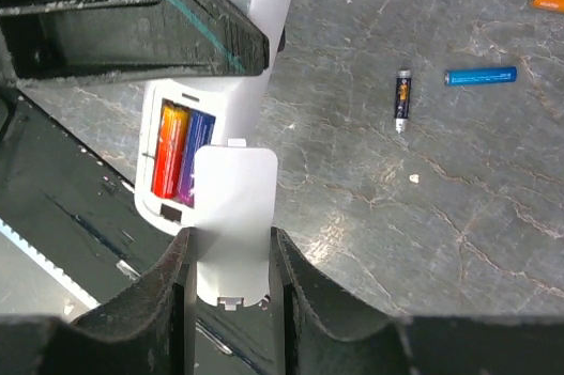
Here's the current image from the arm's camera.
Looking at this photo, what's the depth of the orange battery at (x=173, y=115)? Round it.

15 cm.

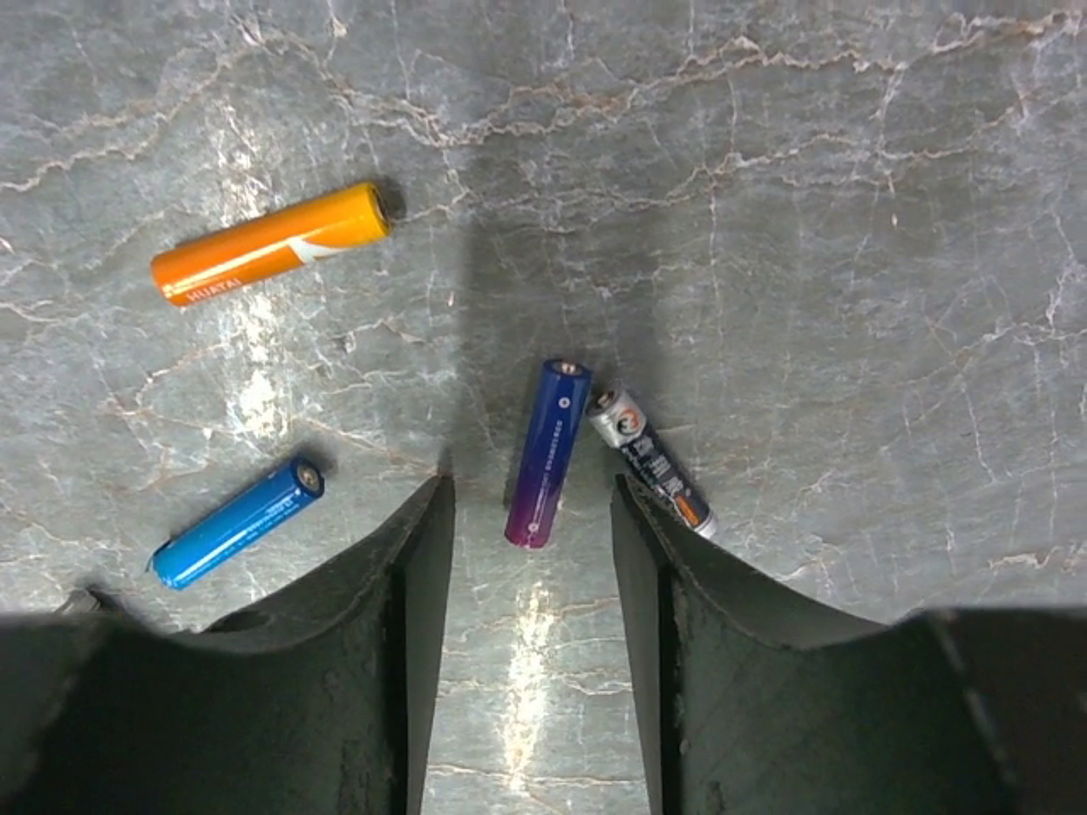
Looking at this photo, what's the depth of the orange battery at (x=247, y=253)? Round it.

12 cm.

